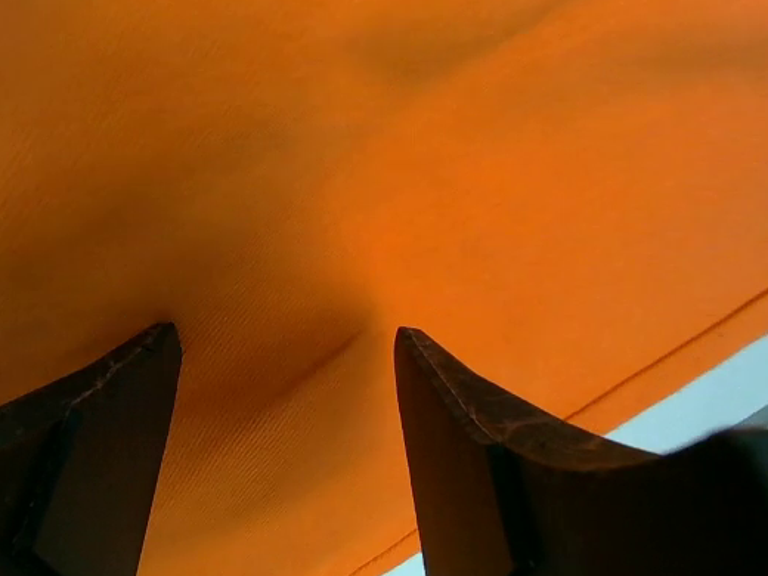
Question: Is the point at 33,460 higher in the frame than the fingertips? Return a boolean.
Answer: false

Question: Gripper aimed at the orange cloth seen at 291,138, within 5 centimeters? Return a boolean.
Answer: true

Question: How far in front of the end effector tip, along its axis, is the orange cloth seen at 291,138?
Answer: 3.3 centimeters

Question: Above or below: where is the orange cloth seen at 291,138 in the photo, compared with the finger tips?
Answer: above

